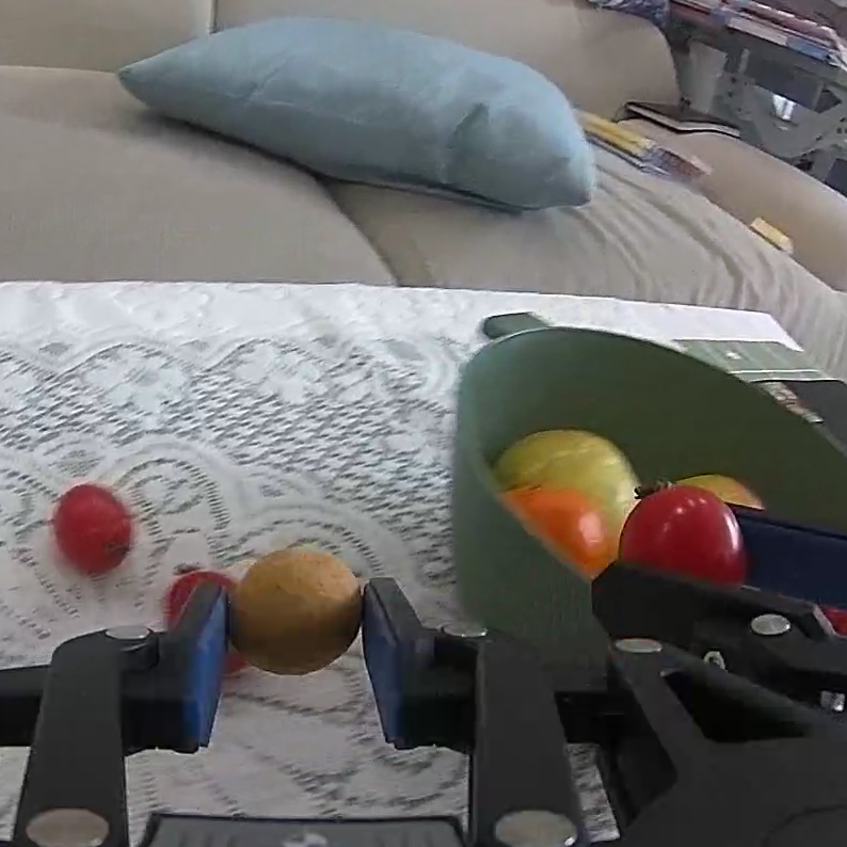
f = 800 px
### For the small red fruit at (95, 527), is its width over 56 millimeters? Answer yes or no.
no

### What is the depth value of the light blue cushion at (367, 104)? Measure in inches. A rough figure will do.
Approximately 27 inches.

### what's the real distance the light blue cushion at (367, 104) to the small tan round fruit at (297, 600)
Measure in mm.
618 millimeters or so.

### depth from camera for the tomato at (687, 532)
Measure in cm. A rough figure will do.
The depth is 15 centimeters.

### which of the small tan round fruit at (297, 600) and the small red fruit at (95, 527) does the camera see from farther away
That would be the small red fruit.

